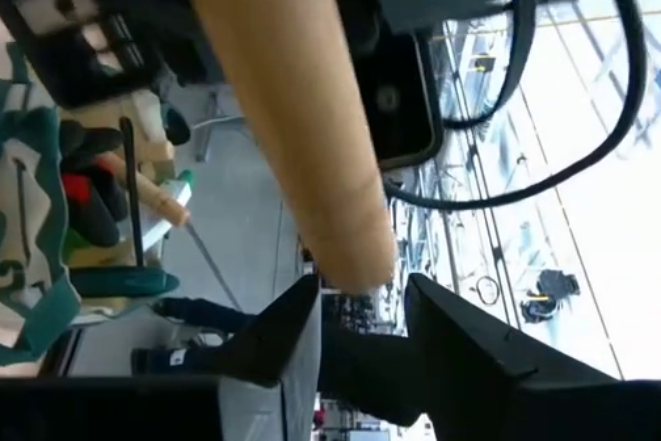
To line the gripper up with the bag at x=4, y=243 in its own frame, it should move 0.20 m left and 0.05 m down.
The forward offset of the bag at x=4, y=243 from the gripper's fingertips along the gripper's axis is 0.13 m.
